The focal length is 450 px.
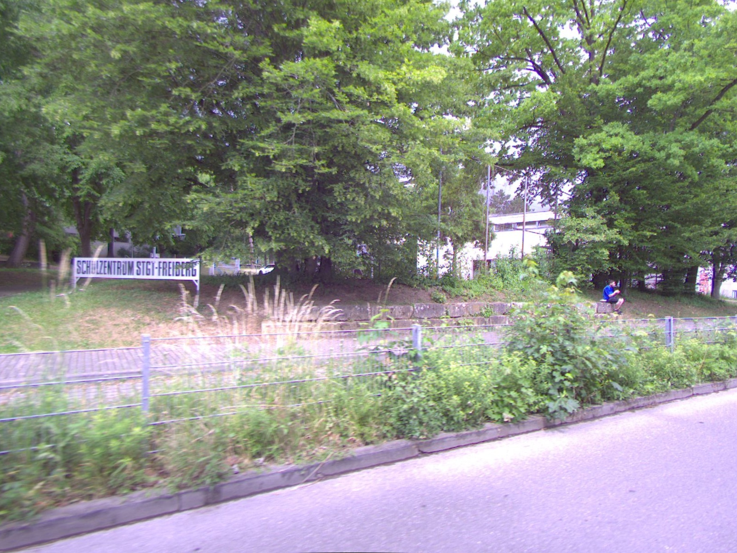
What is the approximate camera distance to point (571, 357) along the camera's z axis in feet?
17.0

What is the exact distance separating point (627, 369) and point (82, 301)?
37.2ft

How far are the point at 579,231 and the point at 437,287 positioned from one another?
683 centimetres

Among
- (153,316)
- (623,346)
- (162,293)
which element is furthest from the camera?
(162,293)

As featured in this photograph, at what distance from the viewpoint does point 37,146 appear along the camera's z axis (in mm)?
12795

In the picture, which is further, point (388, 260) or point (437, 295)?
point (437, 295)

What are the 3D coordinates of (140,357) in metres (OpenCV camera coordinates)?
(-3.70, 1.26, 7.23)

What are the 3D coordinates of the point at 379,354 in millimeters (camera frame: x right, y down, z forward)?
(123, 873, 5307)

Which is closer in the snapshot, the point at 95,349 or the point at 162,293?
the point at 95,349

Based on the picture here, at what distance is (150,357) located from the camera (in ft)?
23.8

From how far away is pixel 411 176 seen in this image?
10.4 meters

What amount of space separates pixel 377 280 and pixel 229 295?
4.74 metres

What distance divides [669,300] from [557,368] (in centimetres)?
2118

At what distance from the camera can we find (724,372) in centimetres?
750

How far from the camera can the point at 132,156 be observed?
962 centimetres

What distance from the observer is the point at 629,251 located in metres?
18.9

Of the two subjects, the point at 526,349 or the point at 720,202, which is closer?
the point at 526,349

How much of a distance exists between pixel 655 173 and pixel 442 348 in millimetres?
15901

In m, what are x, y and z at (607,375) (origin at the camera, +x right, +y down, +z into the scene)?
(3.12, 1.24, 6.01)

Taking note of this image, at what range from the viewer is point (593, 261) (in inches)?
700

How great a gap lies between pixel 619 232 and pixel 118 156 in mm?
16909

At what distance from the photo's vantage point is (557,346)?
5969 millimetres

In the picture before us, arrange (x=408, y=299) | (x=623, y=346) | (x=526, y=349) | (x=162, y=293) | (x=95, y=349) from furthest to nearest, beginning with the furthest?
(x=408, y=299)
(x=162, y=293)
(x=95, y=349)
(x=623, y=346)
(x=526, y=349)
